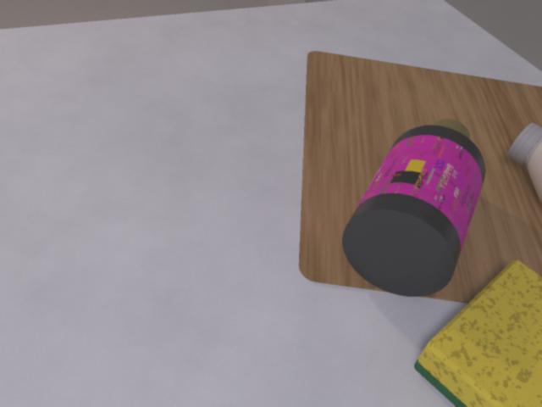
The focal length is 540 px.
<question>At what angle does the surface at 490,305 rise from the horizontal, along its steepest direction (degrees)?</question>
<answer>0</answer>
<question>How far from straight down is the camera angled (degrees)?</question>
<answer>46</answer>
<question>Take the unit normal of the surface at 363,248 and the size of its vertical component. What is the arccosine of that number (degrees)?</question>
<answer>90</answer>
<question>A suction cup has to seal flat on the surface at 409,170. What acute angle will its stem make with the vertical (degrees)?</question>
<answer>24</answer>
